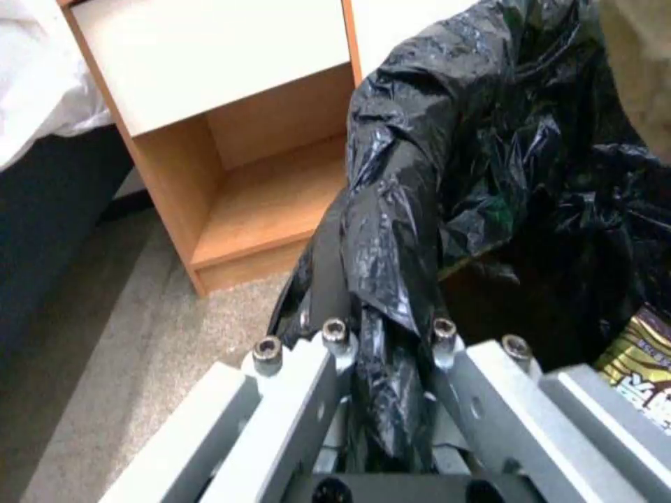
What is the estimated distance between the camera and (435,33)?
147mm

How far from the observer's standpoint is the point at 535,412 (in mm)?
67

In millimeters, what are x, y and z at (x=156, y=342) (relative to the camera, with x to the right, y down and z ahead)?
(-343, 134, 659)

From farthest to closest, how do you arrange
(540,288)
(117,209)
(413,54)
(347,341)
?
(117,209) → (540,288) → (413,54) → (347,341)

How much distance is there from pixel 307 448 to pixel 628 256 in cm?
21.9

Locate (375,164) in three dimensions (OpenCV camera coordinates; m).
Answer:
(0.015, -0.023, 0.120)

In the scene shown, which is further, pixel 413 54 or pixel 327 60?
pixel 327 60

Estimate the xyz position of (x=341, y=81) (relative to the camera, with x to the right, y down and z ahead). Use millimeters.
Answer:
(18, -303, 815)

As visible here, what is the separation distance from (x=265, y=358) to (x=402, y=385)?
36 millimetres

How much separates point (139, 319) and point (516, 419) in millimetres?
792

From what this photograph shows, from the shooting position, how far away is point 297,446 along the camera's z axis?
6.9cm

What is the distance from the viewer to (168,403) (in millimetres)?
562

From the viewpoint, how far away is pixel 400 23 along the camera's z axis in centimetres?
49.0

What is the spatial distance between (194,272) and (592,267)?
2.109 ft

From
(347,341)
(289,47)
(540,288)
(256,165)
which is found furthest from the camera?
(256,165)

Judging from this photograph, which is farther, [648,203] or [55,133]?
[55,133]

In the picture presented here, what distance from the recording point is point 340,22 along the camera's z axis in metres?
0.481

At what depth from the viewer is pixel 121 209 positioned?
3.384 ft

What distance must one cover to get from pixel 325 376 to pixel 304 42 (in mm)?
476

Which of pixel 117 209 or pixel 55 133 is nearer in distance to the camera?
pixel 55 133

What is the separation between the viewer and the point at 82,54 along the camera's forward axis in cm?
48.4

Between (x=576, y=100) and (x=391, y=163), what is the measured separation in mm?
123

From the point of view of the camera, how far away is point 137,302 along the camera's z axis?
2.465ft
